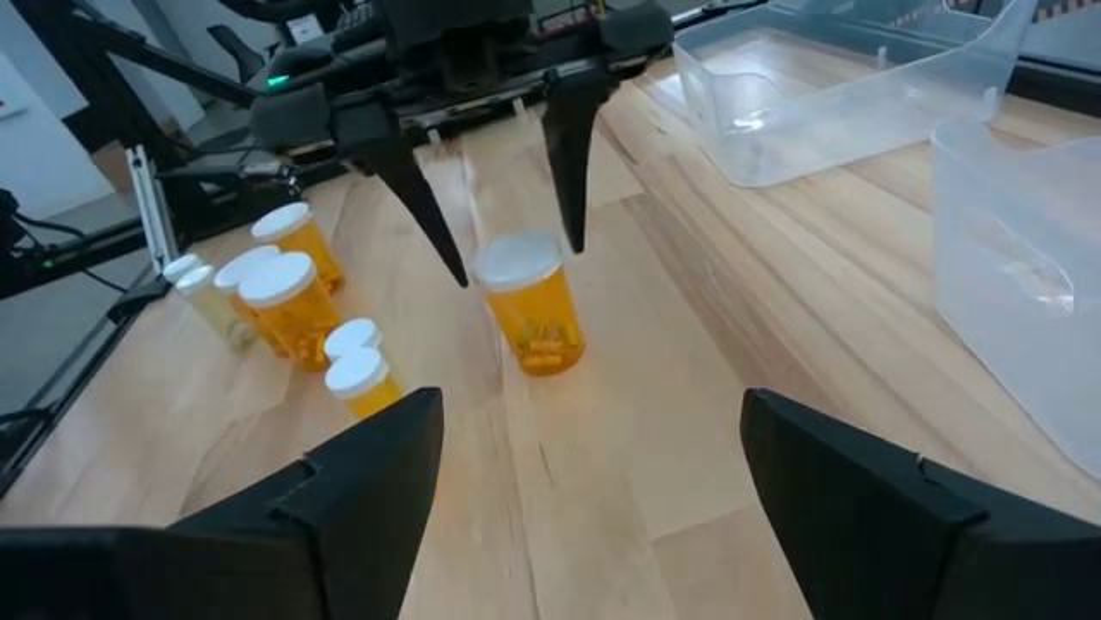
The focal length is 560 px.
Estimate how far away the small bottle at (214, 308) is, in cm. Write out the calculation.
Real size ≈ 6.5 cm
Edge pixels: (191, 273), (241, 349)
Apparent size = √((241 - 191)² + (349 - 273)²) = 91 px
Distance = focal length × real size / apparent size = 560 × 6.5 / 91 = 40.0 cm
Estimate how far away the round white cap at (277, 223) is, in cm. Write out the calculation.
Real size ≈ 4.3 cm
Edge pixels: (253, 236), (308, 208)
Apparent size = √((308 - 253)² + (236 - 208)²) = 62 px
Distance = focal length × real size / apparent size = 560 × 4.3 / 62 = 38.8 cm
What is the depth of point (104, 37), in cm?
55.1
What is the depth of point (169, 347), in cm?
45.3
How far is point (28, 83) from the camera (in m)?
3.211
